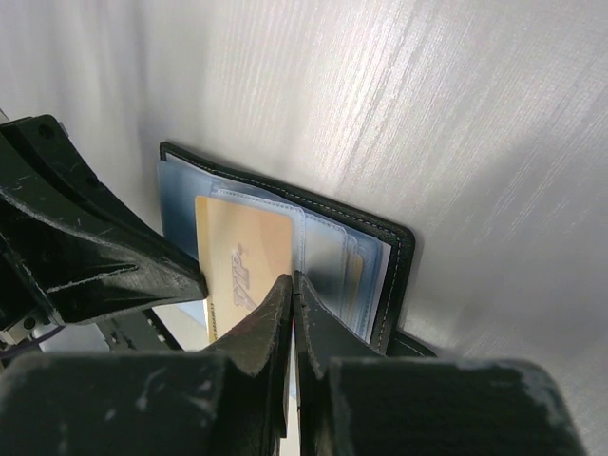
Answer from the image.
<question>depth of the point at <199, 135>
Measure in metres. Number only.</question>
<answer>0.187</answer>
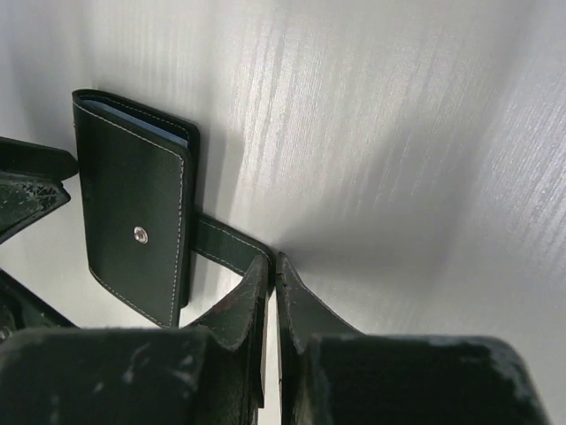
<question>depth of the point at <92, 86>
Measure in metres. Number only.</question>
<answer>0.176</answer>
